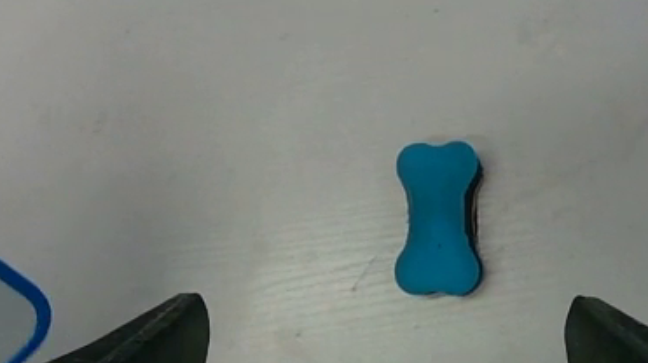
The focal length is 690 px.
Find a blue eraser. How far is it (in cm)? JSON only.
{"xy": [439, 219], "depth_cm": 31.4}
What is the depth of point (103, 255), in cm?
37.6
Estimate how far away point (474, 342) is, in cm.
32.3
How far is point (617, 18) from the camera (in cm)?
33.0
